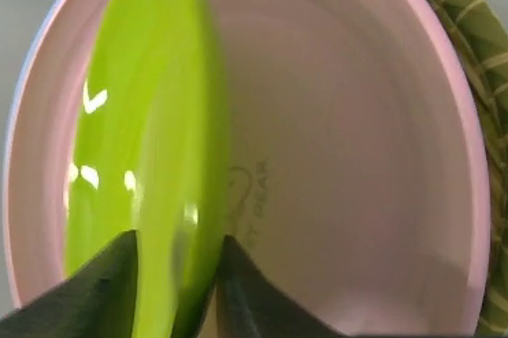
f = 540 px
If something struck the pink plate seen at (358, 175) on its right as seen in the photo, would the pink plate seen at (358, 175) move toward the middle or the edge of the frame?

the middle

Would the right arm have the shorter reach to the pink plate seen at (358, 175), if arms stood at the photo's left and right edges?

yes

